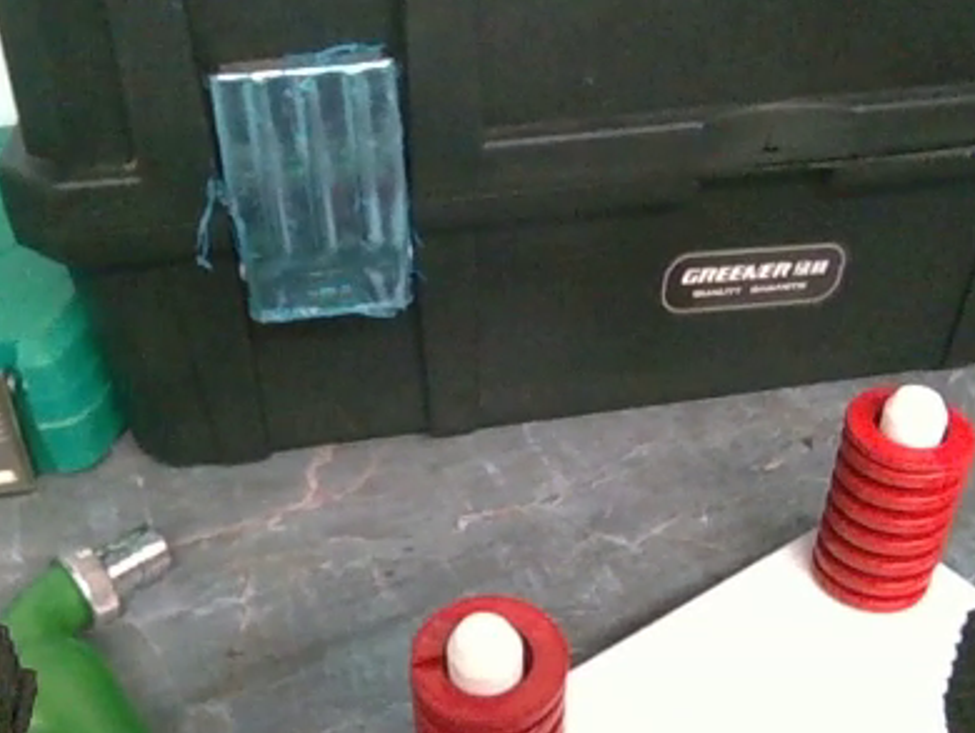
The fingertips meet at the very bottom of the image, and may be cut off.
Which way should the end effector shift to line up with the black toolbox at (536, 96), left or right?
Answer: Right.
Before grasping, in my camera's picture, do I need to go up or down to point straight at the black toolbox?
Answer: Up.
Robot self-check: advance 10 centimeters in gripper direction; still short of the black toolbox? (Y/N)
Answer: Y.
